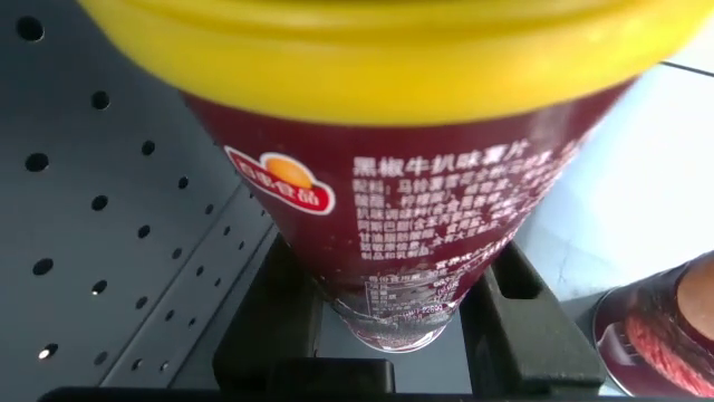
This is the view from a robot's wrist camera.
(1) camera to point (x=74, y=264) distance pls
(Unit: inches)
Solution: Roughly 5.2 inches.
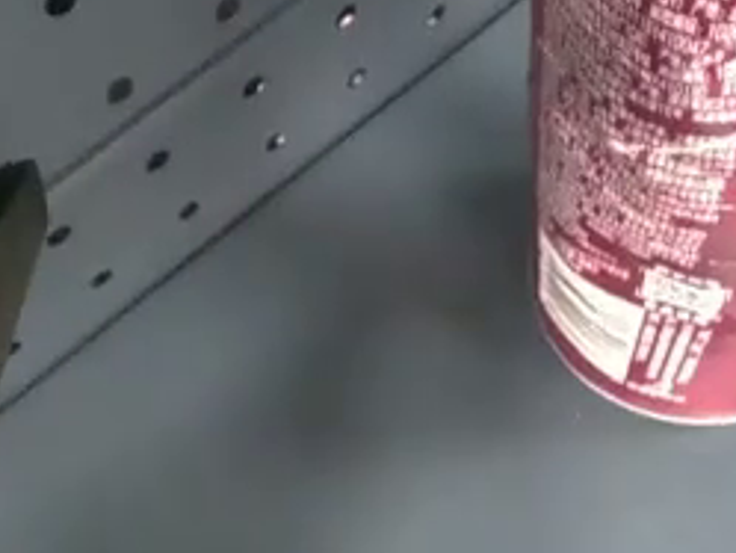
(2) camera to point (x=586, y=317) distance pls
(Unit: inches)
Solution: Roughly 6.5 inches.
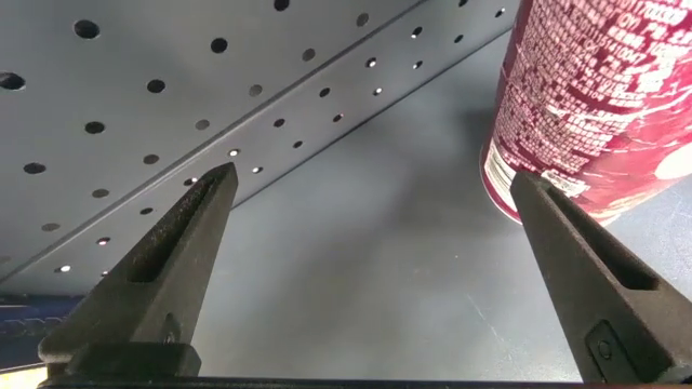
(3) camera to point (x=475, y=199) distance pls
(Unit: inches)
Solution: Roughly 6.6 inches.
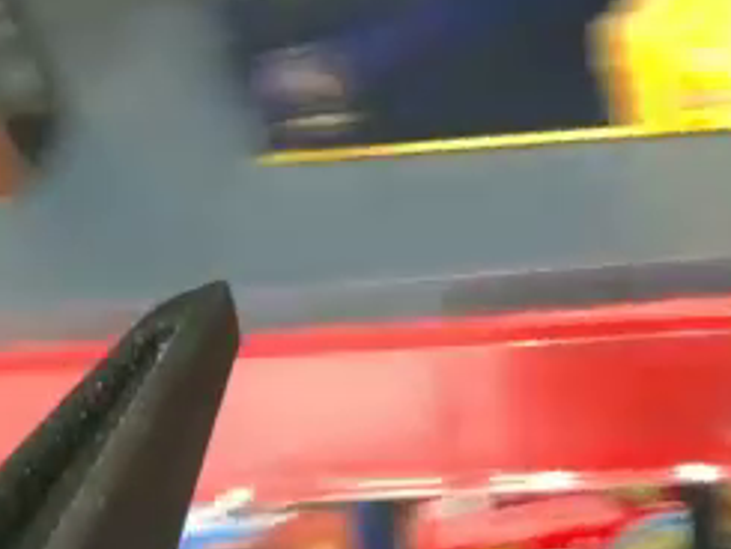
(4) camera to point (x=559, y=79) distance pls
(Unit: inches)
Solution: Roughly 9.2 inches.
